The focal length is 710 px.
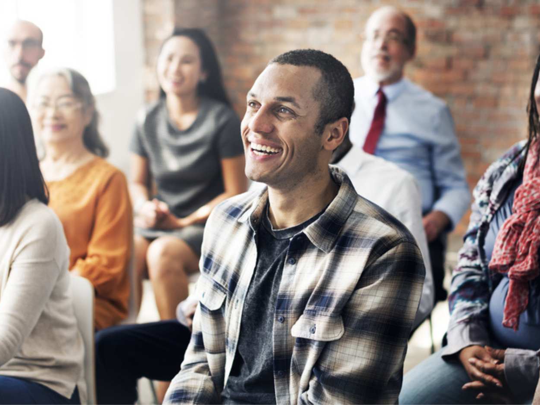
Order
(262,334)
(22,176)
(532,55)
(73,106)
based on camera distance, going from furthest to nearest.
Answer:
(532,55) > (73,106) > (22,176) > (262,334)

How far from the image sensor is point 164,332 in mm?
2051

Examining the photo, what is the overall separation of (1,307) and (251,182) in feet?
5.67

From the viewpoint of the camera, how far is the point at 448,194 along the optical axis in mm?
2878

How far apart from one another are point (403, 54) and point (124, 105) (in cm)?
207

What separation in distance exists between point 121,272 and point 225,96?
3.83 feet

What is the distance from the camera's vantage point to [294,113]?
145cm

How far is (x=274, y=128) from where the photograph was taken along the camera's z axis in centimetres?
146

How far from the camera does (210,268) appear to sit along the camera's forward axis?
1625mm

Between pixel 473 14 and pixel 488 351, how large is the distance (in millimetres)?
3255

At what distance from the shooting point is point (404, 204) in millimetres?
2015

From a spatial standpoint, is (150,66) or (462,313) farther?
(150,66)

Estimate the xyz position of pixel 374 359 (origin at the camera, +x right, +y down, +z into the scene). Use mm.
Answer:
(199, 300, 1353)

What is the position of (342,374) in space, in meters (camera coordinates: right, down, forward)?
(0.14, 0.33, 1.35)

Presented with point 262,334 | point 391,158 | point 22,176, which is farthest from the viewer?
point 391,158

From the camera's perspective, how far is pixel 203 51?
3092mm

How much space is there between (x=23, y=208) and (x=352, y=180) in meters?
0.91

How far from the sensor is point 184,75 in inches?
120

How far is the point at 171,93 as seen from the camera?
123 inches

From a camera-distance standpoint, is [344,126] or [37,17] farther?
[37,17]

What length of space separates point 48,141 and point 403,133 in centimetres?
142

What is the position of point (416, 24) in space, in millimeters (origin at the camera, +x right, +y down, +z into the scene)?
(948, -1150, 4577)

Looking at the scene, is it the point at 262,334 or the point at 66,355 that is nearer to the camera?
the point at 262,334
